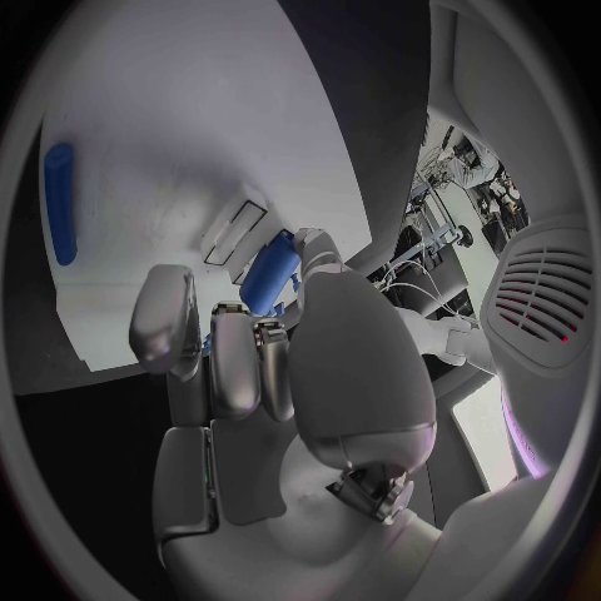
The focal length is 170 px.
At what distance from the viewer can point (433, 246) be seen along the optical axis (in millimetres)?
1125

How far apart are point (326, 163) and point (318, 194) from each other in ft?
0.089

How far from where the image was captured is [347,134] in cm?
9.5

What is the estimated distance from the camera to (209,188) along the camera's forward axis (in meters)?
0.084

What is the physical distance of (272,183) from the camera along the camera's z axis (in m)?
0.105

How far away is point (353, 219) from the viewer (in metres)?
0.205

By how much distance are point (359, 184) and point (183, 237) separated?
164 millimetres

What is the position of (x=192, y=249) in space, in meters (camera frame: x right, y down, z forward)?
(-0.082, -0.032, 0.115)

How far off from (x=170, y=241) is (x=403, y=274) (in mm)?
1728

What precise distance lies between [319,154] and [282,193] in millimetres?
36

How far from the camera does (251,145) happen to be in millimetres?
76

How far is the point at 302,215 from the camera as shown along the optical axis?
150 mm

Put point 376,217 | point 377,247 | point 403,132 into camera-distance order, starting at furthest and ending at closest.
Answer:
1. point 377,247
2. point 376,217
3. point 403,132

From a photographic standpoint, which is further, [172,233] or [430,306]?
[430,306]

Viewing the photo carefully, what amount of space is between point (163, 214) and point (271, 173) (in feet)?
0.234

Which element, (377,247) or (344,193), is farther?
(377,247)

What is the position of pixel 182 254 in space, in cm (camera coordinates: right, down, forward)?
(-9.0, -2.8, 11.3)

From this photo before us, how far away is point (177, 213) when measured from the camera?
84 mm

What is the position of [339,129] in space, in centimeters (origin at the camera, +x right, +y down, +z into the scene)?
(2.9, -9.2, 8.9)

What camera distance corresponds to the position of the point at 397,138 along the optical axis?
0.112 meters

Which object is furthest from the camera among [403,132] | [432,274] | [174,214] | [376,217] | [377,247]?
[432,274]

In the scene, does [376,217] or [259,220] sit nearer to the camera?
[259,220]

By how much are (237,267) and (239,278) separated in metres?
0.011
